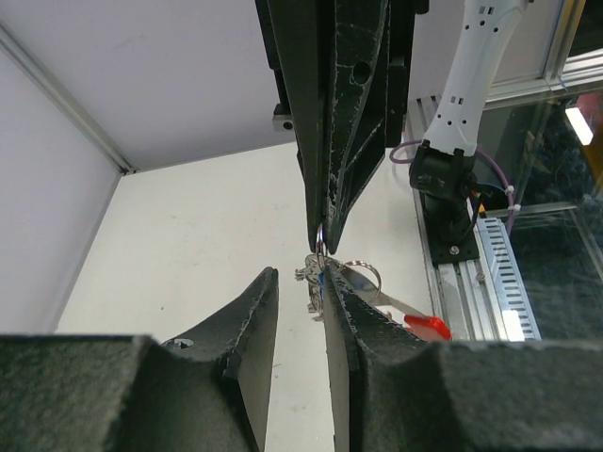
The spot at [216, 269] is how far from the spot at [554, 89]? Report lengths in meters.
About 0.727 m
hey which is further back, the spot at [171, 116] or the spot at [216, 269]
The spot at [171, 116]
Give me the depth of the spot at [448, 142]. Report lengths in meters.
About 0.489 m
